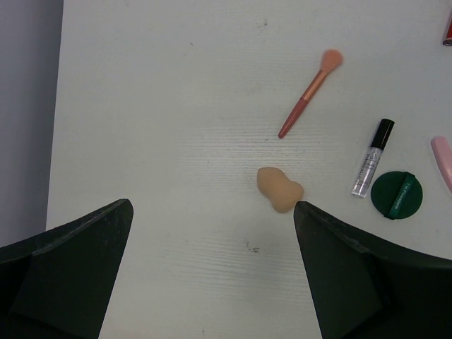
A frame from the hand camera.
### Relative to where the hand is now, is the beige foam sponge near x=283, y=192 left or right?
Right.

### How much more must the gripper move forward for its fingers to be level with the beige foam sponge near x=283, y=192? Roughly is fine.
About 9 cm.

